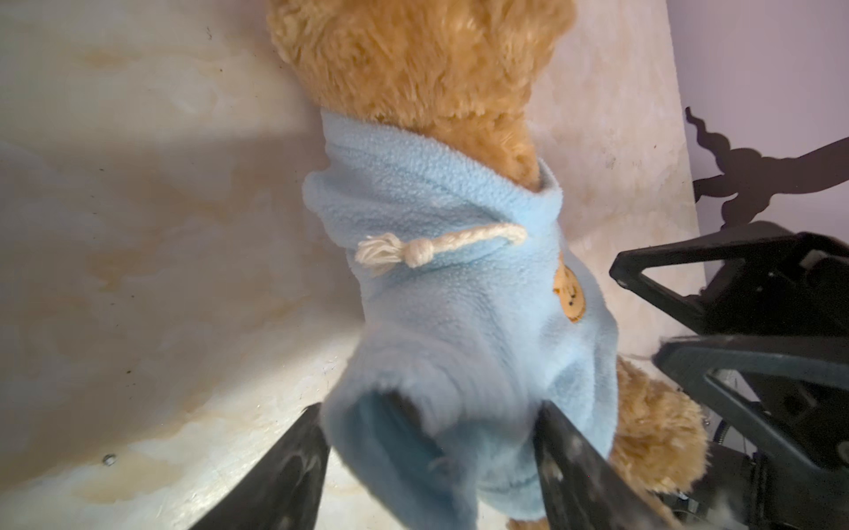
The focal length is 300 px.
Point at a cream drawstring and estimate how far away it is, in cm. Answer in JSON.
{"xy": [381, 251], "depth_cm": 8.5}
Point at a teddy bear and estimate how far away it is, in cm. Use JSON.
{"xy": [417, 74], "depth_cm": 9.3}
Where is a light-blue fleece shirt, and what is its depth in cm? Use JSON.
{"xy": [473, 343], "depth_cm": 7.9}
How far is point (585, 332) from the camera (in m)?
0.12
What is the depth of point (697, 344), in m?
0.11
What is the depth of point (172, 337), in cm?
11.5
